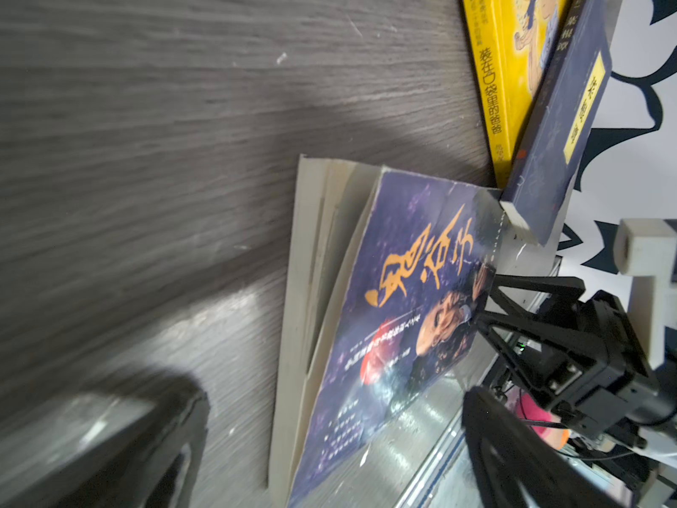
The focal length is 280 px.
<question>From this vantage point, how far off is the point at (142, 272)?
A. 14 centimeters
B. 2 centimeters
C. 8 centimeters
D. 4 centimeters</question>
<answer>C.</answer>
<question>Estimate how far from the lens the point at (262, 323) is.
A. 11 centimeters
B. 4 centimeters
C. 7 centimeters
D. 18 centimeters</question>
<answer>A.</answer>
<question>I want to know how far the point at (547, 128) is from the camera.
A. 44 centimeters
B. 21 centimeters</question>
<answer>B.</answer>
